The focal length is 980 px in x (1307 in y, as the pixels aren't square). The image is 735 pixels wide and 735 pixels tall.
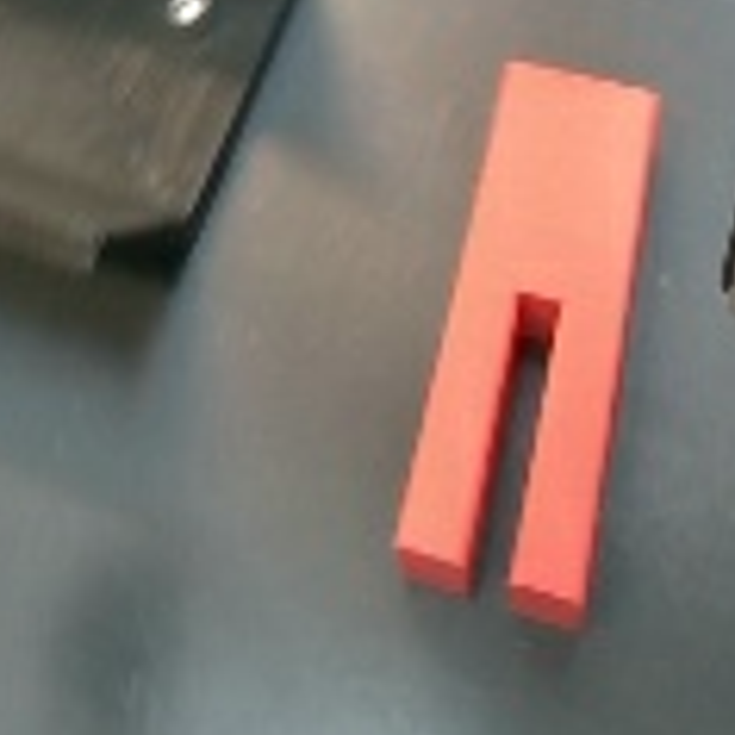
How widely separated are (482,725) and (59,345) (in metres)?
0.12

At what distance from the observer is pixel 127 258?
0.850 ft

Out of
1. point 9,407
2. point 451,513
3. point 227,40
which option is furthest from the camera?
point 227,40

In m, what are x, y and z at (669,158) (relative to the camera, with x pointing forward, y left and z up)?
(0.246, -0.079, 0.041)

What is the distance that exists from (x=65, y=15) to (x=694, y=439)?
19.5 cm

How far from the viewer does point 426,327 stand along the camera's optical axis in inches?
9.43

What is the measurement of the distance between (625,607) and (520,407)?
42 mm

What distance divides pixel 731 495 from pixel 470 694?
66 millimetres

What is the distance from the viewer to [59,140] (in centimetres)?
26.7

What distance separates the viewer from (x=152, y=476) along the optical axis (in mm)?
237

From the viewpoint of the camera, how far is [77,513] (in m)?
0.24

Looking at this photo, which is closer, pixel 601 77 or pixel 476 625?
pixel 476 625

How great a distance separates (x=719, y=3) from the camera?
0.26m

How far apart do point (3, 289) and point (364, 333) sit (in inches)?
3.72

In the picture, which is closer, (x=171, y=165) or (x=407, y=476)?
(x=407, y=476)

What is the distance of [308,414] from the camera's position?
23.6 centimetres

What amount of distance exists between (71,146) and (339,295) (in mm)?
80

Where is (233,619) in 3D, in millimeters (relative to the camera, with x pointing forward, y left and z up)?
(222, 28, -40)

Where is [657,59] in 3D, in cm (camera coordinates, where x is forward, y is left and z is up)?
(25.8, -8.0, 6.4)

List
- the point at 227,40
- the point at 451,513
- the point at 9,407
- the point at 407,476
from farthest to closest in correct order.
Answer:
the point at 227,40 → the point at 9,407 → the point at 407,476 → the point at 451,513

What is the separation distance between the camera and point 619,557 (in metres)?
0.21

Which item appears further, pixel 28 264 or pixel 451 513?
pixel 28 264

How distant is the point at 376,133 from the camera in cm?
26.2
